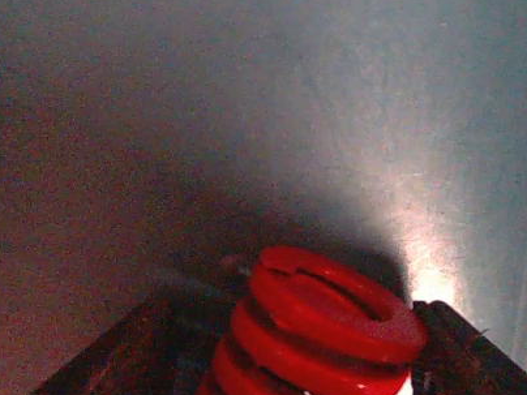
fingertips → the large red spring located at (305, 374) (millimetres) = 25
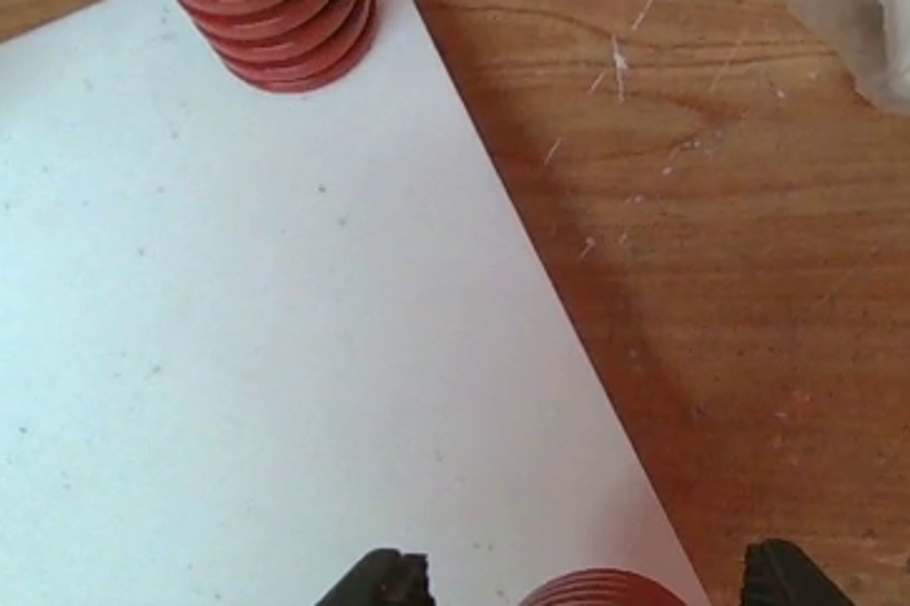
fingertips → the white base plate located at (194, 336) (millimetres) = 91
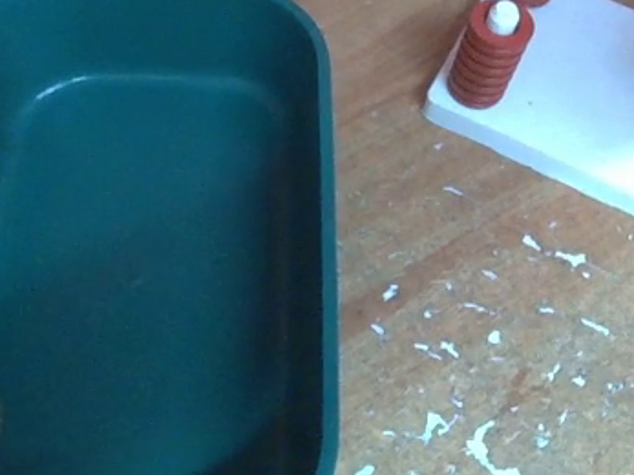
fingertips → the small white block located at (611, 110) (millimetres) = 310
